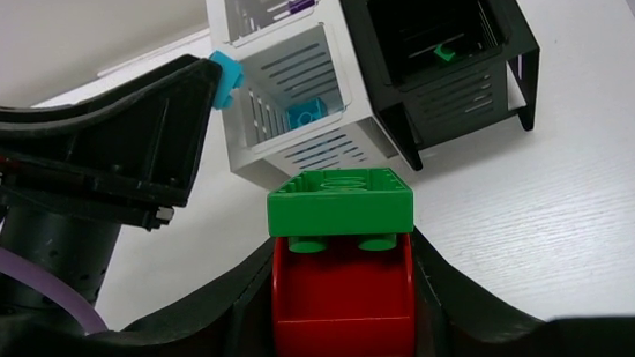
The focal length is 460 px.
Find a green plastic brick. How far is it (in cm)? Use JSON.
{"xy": [338, 200], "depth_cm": 10.0}
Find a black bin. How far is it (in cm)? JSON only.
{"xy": [521, 35], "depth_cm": 27.8}
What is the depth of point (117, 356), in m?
0.04
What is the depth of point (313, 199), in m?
0.10
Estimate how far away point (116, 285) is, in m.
0.47
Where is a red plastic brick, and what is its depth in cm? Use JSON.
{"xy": [340, 311], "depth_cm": 10.4}
